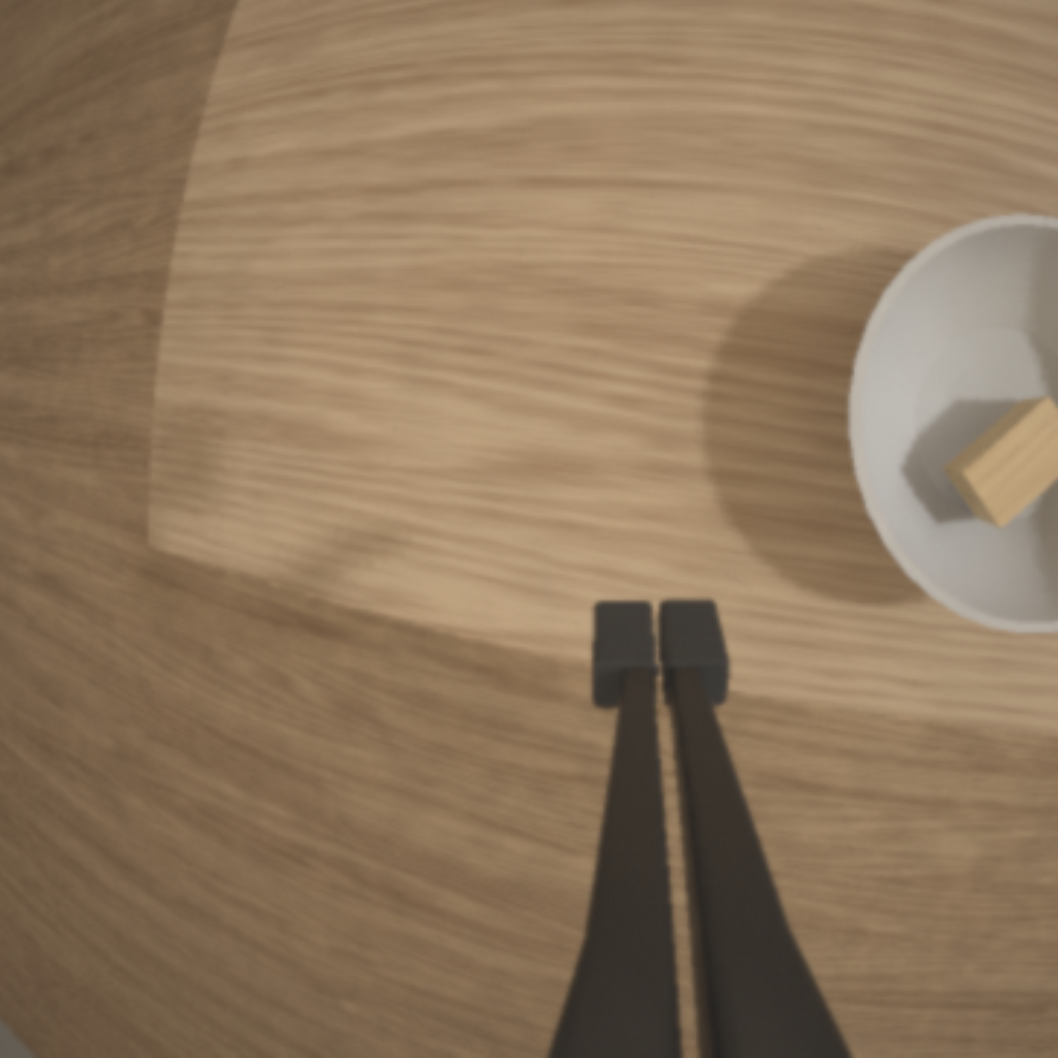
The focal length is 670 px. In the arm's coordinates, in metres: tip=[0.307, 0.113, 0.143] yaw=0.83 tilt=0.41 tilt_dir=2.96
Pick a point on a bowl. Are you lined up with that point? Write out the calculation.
Bowl: at (998, 354)
Going straight down, the gripper lands at: (712, 524)
Error right in the image ≈ 0.098 m
Error up in the image ≈ 0.059 m
Image right, in the arm's axes = (cos(yaw), sin(yaw)) = (cos(0.83), sin(0.83)) = (0.675, 0.738)
Image up, in the arm's axes = (-sin(yaw), cos(yaw)) = (-0.738, 0.675)
Move = error right · image right + error up · image up = 0.098 · (0.675, 0.738) + 0.059 · (-0.738, 0.675) = (0.023, 0.112) m
New position = tip + move = (0.307, 0.113) + (0.023, 0.112) = (0.330, 0.225) m
Length of the move = √(0.023² + 0.112²) = 0.114 m
Lined up (within 0.02 m)? 0.114 ≥ 0.02, so no
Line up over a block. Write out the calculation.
Block: at (1015, 461)
Going straight down, the gripper lands at: (712, 524)
Error right in the image ≈ 0.095 m
Error up in the image ≈ 0.023 m
Image right, in the arm's axes = (cos(yaw), sin(yaw)) = (cos(0.83), sin(0.83)) = (0.675, 0.738)
Image up, in the arm's axes = (-sin(yaw), cos(yaw)) = (-0.738, 0.675)
Move = error right · image right + error up · image up = 0.095 · (0.675, 0.738) + 0.023 · (-0.738, 0.675) = (0.047, 0.086) m
New position = tip + move = (0.307, 0.113) + (0.047, 0.086) = (0.354, 0.199) m
Length of the move = √(0.047² + 0.086²) = 0.098 m
Lined up already (within 0.02 m)? 0.098 ≥ 0.02, so no
